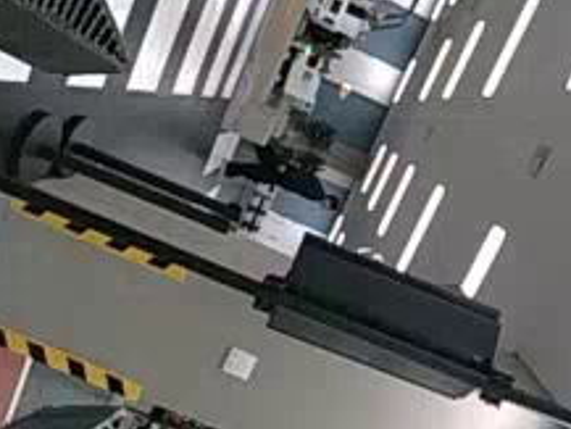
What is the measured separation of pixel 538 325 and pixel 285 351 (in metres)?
1.533

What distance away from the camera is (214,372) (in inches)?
98.16

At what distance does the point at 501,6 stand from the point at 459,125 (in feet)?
5.650

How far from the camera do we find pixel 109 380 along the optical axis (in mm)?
2537

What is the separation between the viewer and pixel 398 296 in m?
1.736

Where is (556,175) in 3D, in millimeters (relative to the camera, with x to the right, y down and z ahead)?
(1786, -261, 3610)

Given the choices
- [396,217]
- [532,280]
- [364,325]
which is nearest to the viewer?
[364,325]

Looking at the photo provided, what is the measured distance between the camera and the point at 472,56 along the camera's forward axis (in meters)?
7.328

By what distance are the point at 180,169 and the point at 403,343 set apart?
383.0cm

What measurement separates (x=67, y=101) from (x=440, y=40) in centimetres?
830.3

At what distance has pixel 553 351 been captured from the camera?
2.786 metres

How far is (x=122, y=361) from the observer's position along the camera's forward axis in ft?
8.258

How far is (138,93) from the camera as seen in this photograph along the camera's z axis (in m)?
3.353

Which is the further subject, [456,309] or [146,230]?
[146,230]

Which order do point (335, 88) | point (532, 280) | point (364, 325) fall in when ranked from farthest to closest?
point (335, 88), point (532, 280), point (364, 325)

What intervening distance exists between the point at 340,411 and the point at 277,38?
4700 mm

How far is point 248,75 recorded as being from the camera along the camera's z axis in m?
6.271

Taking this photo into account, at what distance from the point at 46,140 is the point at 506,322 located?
273.3 centimetres

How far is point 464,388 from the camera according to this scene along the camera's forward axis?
1.729m

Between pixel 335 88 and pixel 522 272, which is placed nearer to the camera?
pixel 522 272

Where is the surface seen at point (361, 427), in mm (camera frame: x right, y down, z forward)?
(343, 957, 2488)

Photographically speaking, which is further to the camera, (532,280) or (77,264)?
(532,280)

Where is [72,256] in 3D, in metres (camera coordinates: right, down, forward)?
(-0.878, 0.179, 2.448)
